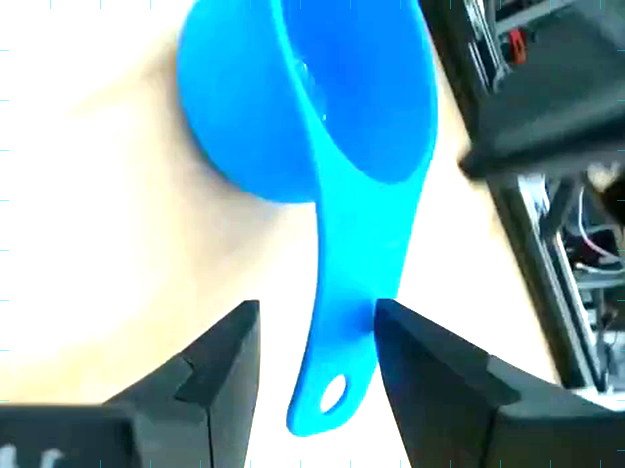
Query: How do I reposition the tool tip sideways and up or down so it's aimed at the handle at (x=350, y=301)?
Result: right: 7 mm; up: 8 mm
